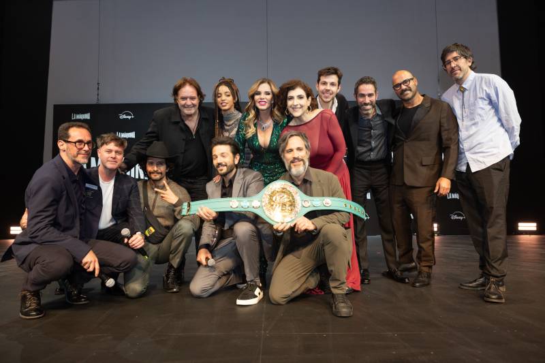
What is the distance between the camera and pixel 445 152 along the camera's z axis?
253cm

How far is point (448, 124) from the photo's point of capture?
8.32 feet

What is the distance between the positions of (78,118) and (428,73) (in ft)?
21.6

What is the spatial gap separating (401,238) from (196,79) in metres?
5.01

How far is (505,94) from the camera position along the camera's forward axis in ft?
7.64

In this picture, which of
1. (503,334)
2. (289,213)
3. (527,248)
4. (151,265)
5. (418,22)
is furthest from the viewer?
(418,22)

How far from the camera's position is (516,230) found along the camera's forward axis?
623cm

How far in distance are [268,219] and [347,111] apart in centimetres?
133

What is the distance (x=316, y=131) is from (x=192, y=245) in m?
4.32

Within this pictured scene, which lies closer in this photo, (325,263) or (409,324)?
(409,324)

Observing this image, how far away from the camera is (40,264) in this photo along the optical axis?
1952mm

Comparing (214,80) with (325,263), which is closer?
(325,263)

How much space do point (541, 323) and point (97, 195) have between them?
9.06ft

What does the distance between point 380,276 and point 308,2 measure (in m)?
5.43

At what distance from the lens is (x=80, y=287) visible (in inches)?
90.0

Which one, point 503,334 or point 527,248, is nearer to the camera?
point 503,334

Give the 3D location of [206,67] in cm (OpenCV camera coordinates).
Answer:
(-127, -218, 638)

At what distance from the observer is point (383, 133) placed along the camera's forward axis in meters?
2.82

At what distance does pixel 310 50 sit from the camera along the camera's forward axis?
638 cm

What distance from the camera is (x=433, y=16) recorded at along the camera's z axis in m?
6.32

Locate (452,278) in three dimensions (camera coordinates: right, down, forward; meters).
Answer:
(1.52, 0.82, 2.82)

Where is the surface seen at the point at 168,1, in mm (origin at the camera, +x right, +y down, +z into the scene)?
(-1971, -3412, 6352)

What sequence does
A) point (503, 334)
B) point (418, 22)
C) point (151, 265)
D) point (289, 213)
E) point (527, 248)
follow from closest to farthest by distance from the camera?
point (503, 334) → point (289, 213) → point (151, 265) → point (527, 248) → point (418, 22)
